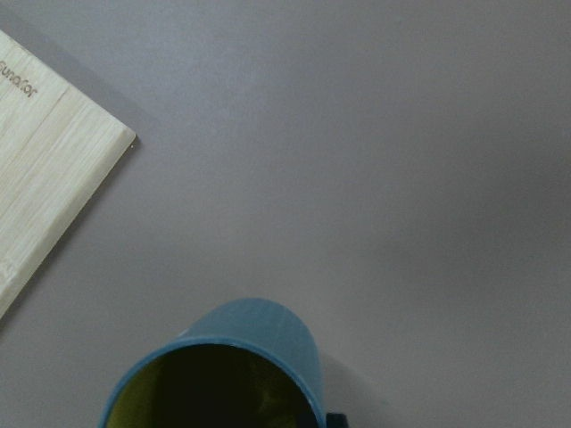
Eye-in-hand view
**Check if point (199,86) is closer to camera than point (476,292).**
No.

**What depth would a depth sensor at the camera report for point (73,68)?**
346 millimeters.

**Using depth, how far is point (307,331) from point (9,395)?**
241 millimeters.

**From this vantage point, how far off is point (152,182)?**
326 millimeters.

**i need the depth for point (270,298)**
302 millimeters.

